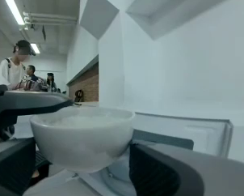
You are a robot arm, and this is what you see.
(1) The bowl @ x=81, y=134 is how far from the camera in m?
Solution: 0.07
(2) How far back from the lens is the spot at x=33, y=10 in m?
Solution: 1.90
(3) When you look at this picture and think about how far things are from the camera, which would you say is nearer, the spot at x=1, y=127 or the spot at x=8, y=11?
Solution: spot at x=1, y=127
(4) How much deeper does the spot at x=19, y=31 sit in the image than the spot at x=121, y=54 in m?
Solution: 1.85
